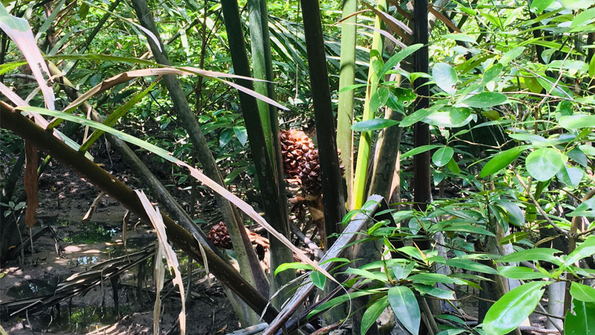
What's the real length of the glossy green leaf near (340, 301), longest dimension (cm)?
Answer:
14
